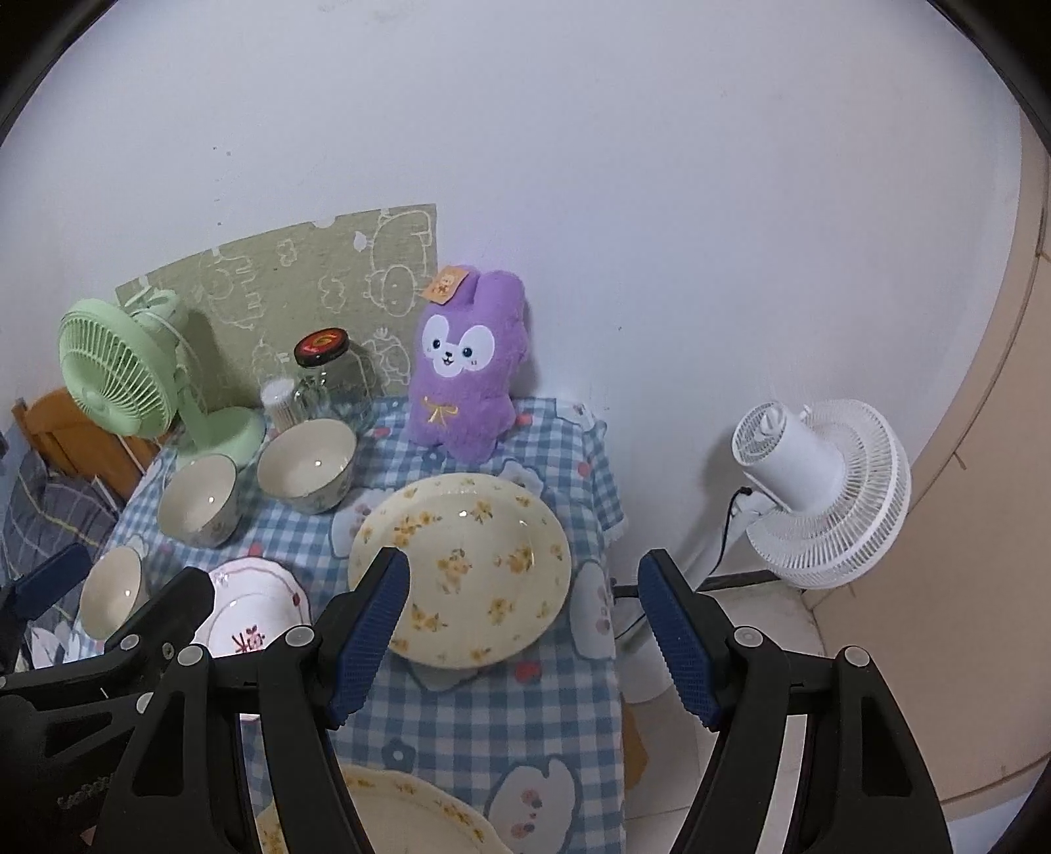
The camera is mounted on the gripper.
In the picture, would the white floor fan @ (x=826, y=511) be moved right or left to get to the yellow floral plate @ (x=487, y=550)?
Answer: left
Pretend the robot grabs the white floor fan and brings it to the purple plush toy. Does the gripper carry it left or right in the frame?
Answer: left
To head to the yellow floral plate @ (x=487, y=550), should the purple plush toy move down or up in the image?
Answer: down
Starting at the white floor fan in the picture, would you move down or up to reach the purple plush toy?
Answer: up
